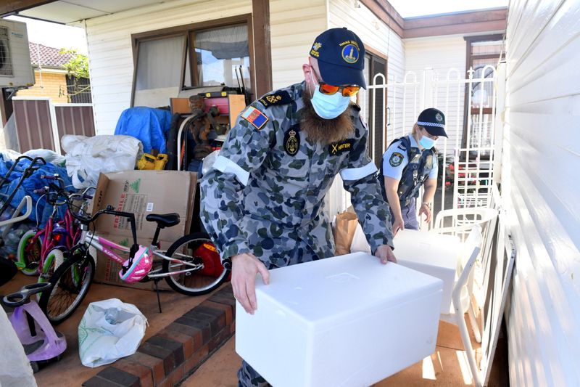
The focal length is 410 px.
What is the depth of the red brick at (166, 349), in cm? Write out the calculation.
Edges: (143, 343), (184, 360)
True span ≈ 25.4 cm
Apparent span = √((184 - 143)² + (360 - 343)²) = 44 px
Depth = focal length × true span / apparent span = 410 × 25.4 / 44 = 236.7 cm
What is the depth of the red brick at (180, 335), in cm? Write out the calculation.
Edges: (164, 328), (200, 343)
True span ≈ 23.9 cm
Apparent span = √((200 - 164)² + (343 - 328)²) = 39 px
Depth = focal length × true span / apparent span = 410 × 23.9 / 39 = 251.3 cm
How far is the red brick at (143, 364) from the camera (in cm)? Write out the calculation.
Edges: (127, 358), (159, 386)
True span ≈ 23.2 cm
Apparent span = √((159 - 127)² + (386 - 358)²) = 43 px
Depth = focal length × true span / apparent span = 410 × 23.2 / 43 = 221.2 cm
